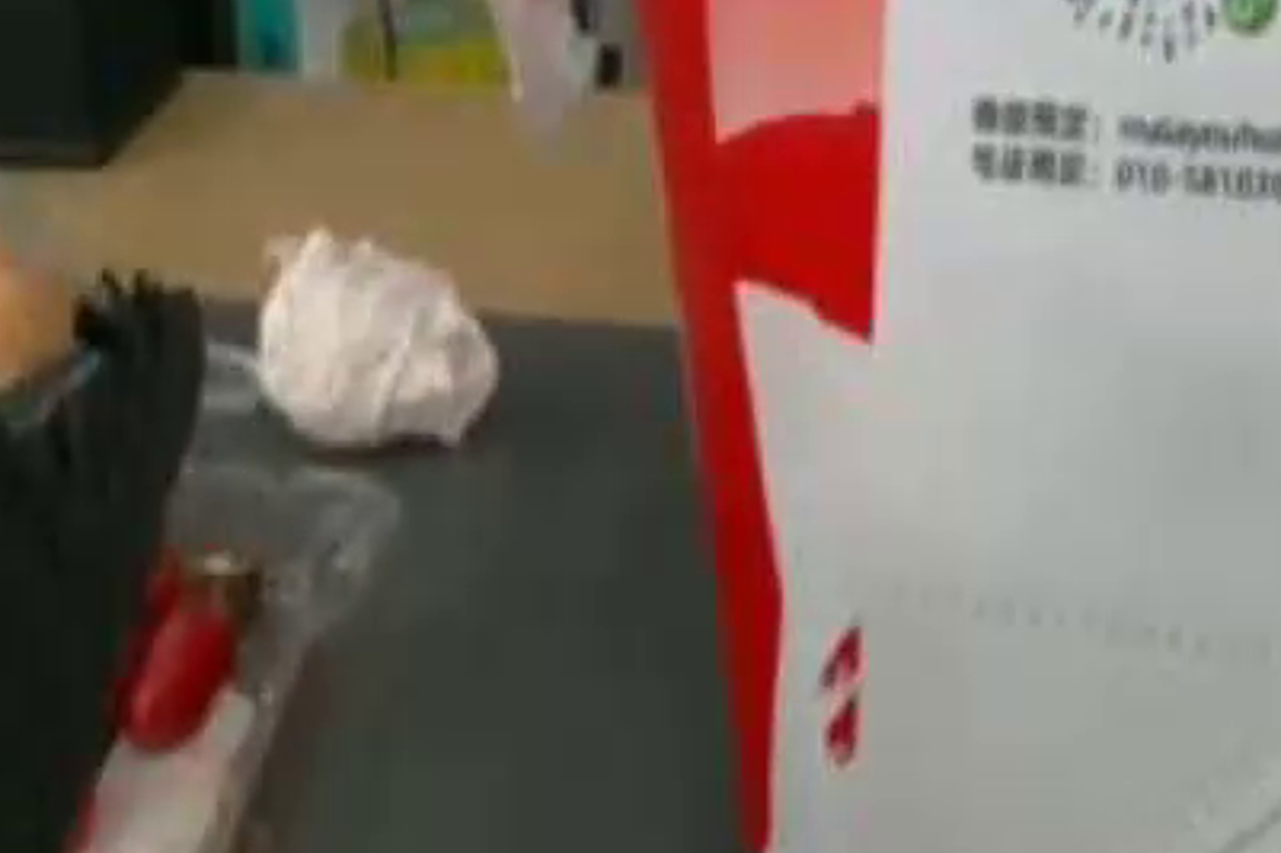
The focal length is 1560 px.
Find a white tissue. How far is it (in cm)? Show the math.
Position in the image: (368, 340)
Edge pixels: (260, 338), (487, 338)
Size in pixels = 487 - 260 = 227 px
Actual size ≈ 7.9 cm
Depth = focal length · actual size / size in pixels = 1560 · 7.9 / 227 = 54.3 cm
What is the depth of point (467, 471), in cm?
54.9
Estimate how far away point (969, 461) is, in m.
0.287
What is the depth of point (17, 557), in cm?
9.8
